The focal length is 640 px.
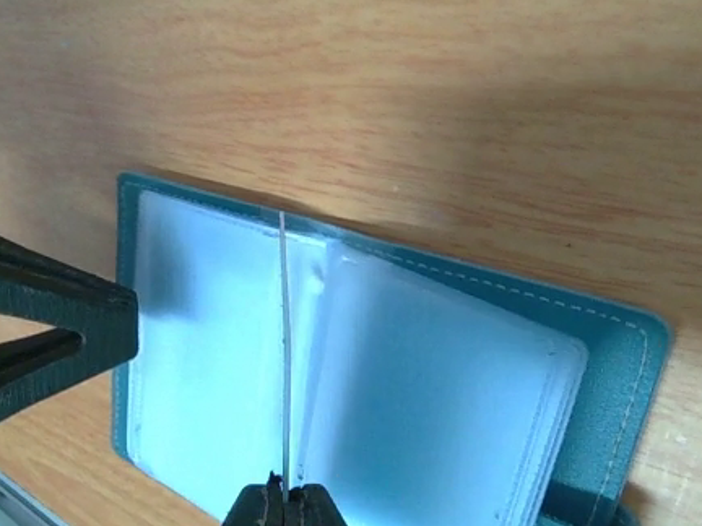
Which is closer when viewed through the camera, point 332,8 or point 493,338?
point 493,338

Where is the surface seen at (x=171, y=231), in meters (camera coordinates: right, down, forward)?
(-0.053, -0.009, 0.185)

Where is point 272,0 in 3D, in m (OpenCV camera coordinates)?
(-0.020, -0.066, 0.162)

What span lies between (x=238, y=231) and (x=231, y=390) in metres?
0.05

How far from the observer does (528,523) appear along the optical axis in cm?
12.9

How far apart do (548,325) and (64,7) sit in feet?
0.60

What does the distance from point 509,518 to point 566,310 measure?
0.04 m

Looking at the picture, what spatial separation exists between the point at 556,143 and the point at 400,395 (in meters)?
0.06

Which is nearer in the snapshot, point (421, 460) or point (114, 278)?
point (421, 460)

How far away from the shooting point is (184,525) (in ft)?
0.72

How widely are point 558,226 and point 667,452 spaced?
4.9cm

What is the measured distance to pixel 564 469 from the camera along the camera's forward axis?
0.448 ft

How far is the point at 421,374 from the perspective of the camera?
14.1 centimetres

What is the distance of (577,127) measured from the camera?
13.0 cm

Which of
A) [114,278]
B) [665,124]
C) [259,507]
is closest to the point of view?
[259,507]

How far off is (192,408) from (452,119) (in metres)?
0.11

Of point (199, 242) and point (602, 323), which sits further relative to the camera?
point (199, 242)

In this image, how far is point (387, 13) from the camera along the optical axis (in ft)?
0.48

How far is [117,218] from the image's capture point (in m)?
0.20

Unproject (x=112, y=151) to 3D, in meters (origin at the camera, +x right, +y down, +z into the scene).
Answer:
(-0.079, -0.037, 0.206)

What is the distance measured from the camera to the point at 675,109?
12.1 cm

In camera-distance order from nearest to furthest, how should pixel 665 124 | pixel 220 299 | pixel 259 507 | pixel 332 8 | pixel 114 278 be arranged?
pixel 259 507, pixel 665 124, pixel 332 8, pixel 220 299, pixel 114 278

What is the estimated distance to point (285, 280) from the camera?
0.17m
